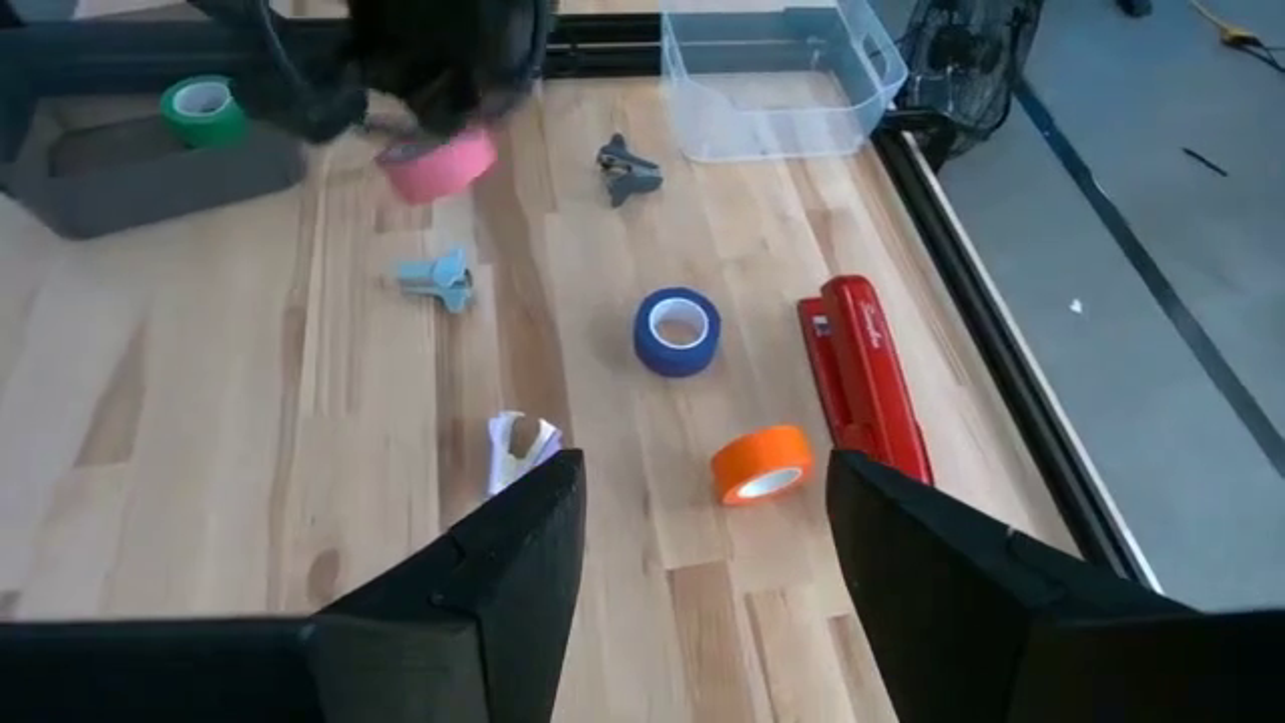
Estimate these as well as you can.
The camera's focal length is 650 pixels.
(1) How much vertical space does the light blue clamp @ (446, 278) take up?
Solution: The light blue clamp @ (446, 278) stands 2.9 cm high.
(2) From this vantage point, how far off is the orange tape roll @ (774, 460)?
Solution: The z-distance from the camera to the orange tape roll @ (774, 460) is 37.7 cm.
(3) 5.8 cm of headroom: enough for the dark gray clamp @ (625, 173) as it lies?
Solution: Yep.
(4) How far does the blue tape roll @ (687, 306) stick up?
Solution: The blue tape roll @ (687, 306) stands 2.6 cm high.
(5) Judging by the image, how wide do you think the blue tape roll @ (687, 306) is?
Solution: Width-wise, the blue tape roll @ (687, 306) comes in at 6.0 cm.
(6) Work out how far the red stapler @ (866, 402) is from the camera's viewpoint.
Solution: The red stapler @ (866, 402) appears at a camera distance of 42.0 cm.
